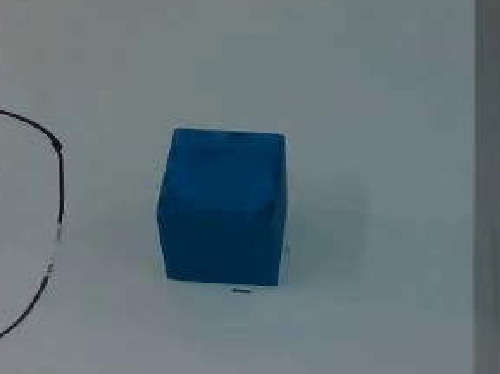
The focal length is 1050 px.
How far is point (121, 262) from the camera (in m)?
0.477
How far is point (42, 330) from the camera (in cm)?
45.4
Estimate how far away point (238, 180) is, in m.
0.439
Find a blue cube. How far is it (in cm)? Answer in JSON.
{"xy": [223, 190], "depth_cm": 43.6}
